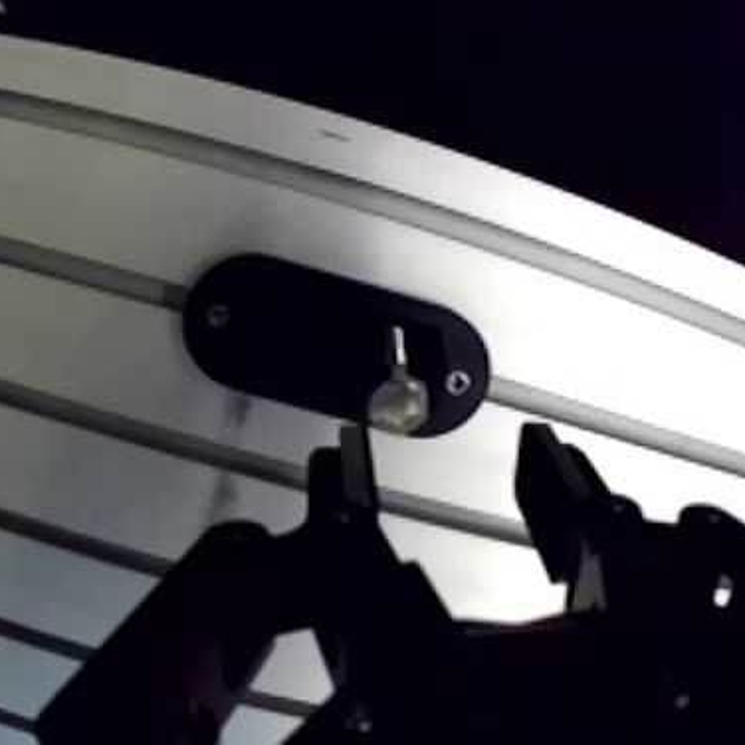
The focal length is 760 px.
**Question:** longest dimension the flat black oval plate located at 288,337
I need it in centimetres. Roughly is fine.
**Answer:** 10 centimetres.

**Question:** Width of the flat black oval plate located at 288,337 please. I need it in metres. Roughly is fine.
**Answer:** 0.05 metres.

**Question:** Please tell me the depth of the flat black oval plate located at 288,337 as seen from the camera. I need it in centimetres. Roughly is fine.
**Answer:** 25 centimetres.

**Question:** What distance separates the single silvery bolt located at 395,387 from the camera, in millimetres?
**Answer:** 209 millimetres.

